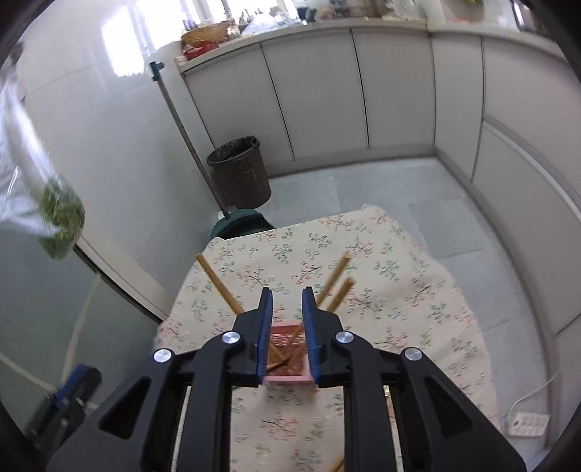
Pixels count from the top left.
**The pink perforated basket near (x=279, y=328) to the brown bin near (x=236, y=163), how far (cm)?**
77.1 cm

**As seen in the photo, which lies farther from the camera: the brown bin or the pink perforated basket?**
the brown bin

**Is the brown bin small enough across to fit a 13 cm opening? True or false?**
false

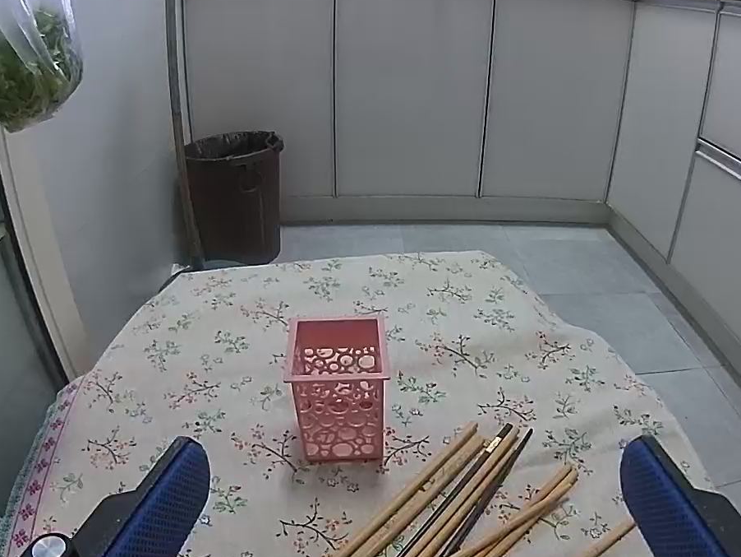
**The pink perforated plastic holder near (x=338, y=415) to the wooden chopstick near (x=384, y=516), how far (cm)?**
8.6 cm

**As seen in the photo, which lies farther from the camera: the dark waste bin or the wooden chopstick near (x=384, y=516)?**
the dark waste bin

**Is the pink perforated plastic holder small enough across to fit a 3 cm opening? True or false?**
false

